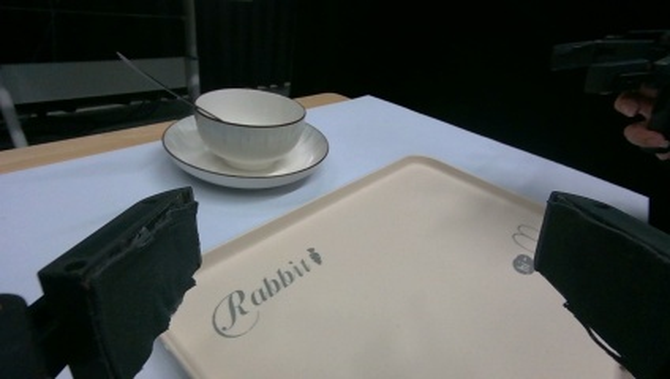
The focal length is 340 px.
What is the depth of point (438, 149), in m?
0.528
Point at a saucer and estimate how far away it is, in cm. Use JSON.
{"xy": [233, 177], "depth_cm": 31.6}
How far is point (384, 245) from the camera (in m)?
0.307
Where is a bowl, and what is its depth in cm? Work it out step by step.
Pixel: (252, 136)
Opposite edges: (198, 129), (302, 129)
Size in pixels = 302 - 198 = 104 px
Physical size ≈ 10.2 cm
Depth = focal length * physical size / size in pixels = 340 * 10.2 / 104 = 33.3 cm
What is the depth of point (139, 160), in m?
0.376
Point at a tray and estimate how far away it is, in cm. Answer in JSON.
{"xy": [380, 286], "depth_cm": 26.4}
